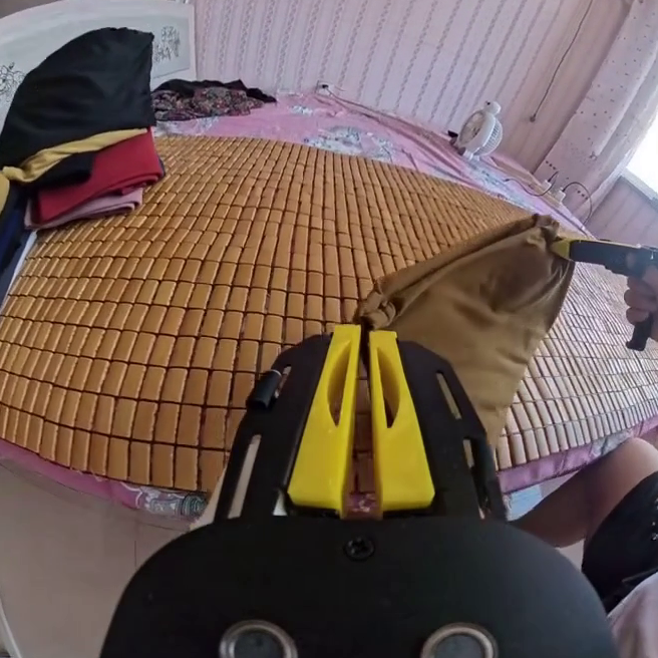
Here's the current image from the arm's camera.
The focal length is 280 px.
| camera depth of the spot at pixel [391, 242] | 18.0 in |
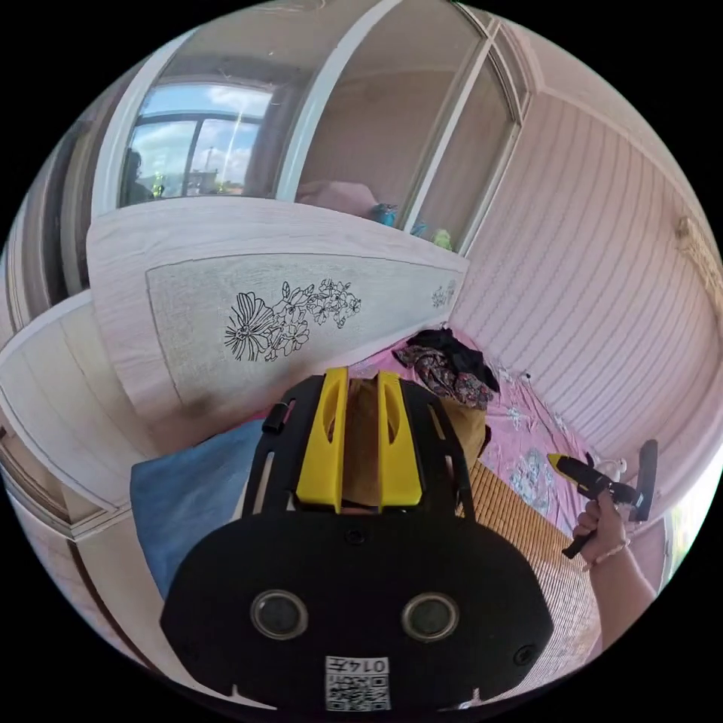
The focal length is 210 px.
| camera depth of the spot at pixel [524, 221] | 40.1 in |
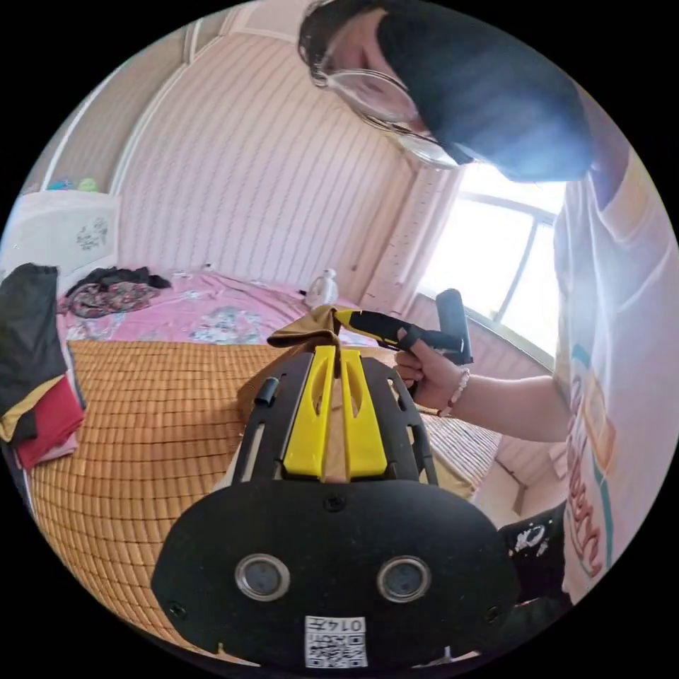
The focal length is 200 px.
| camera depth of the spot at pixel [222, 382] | 18.6 in |
